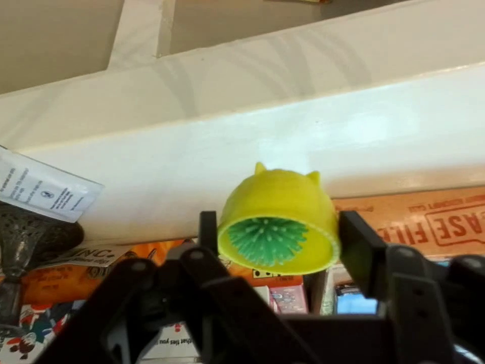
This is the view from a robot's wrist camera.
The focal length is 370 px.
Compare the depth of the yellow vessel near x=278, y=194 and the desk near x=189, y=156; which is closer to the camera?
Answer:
the yellow vessel
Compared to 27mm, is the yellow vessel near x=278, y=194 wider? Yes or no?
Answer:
yes
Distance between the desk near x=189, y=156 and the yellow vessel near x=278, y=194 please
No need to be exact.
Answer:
about 11cm
